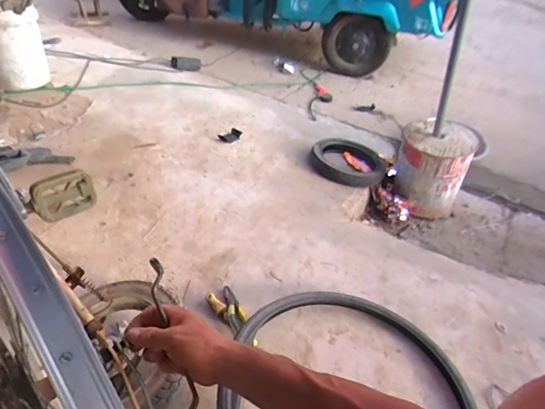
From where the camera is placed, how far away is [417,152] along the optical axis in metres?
1.56

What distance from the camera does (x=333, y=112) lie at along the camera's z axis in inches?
98.12

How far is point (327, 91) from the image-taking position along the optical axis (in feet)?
8.83

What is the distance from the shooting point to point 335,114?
97.68 inches

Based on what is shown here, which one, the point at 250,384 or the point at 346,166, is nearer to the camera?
the point at 250,384

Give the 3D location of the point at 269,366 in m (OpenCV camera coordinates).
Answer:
(-0.004, 0.191, 0.460)

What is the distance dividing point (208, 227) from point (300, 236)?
317 millimetres

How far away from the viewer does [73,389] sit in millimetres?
223

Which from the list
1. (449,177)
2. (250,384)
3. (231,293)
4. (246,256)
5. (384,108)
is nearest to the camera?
(250,384)

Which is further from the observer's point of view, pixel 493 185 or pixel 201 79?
pixel 201 79

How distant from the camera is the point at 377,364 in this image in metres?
1.01

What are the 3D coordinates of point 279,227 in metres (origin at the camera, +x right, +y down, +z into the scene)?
(0.024, 0.081, 1.388)

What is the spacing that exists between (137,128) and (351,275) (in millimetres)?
1225

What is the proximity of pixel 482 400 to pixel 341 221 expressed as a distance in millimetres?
733

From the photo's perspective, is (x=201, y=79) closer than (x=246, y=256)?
No

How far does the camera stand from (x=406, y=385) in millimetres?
974

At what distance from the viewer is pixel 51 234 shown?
3.895 feet

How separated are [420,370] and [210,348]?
0.74 m

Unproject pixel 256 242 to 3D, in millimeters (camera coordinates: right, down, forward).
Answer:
(-53, 125, 1297)

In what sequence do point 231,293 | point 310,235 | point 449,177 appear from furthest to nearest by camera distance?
point 449,177
point 310,235
point 231,293

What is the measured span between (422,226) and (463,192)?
1.217ft

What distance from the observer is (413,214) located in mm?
1769

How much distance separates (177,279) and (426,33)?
2.32 m
